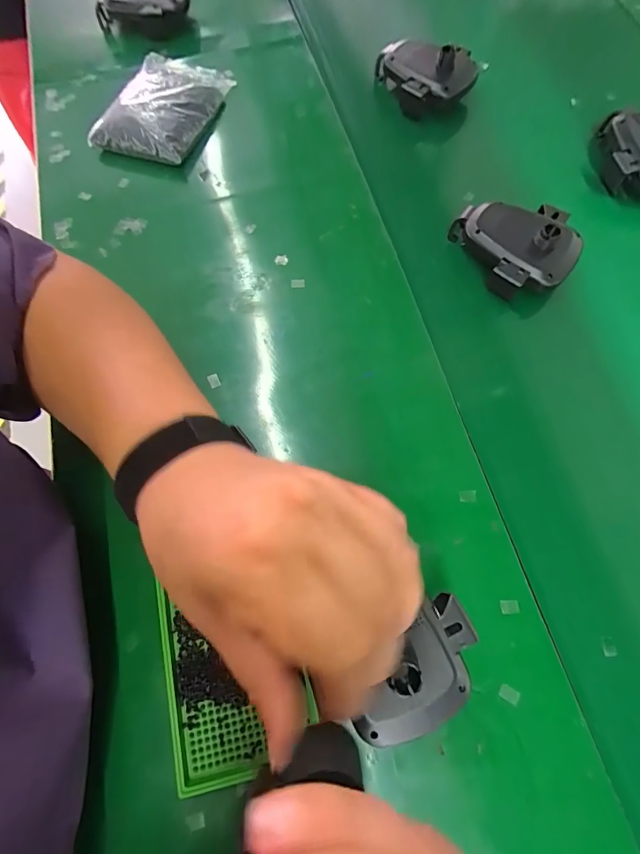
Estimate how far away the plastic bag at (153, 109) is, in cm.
44.4
